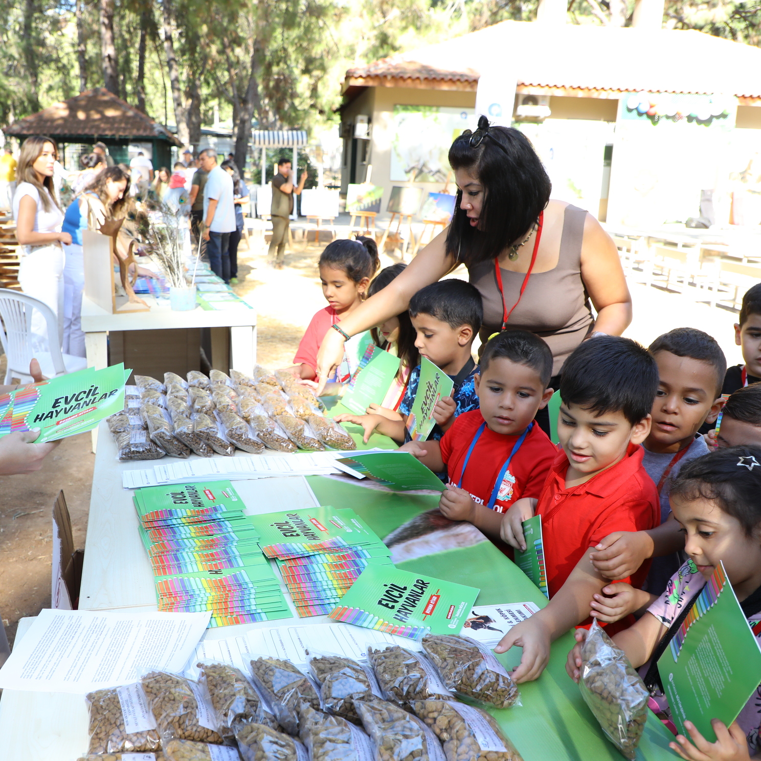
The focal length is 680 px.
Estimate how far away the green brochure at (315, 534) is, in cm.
179.4
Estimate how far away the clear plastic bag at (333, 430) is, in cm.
241.8
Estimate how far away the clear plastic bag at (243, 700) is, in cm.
113.2
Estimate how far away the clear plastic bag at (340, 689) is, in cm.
115.6
